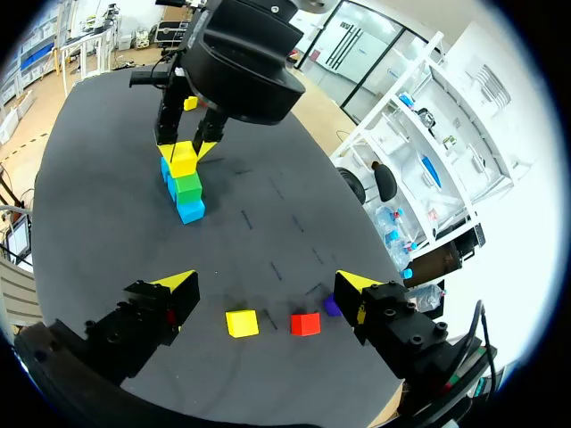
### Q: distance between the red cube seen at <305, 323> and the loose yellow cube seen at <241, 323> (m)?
About 0.09 meters apart.

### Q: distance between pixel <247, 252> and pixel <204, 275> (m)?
About 0.07 meters apart.

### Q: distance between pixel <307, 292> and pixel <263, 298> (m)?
About 0.07 meters apart.

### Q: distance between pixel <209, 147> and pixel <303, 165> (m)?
About 0.26 meters apart.

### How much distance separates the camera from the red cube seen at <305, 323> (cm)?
Approximately 21 centimeters.

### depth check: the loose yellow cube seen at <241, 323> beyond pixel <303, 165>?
no

